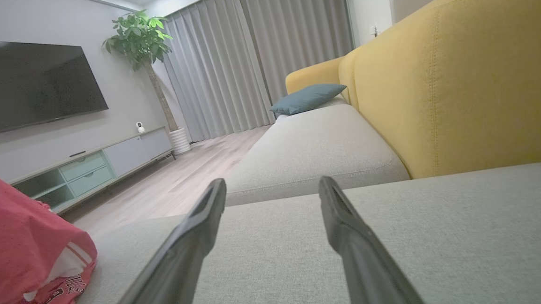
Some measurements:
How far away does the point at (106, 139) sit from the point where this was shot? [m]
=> 2.69 metres
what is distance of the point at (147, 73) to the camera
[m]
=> 3.58 metres
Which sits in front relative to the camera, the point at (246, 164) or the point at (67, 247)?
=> The point at (67, 247)
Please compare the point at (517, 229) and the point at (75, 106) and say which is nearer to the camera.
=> The point at (517, 229)
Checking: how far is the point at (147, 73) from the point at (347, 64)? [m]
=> 3.11 metres
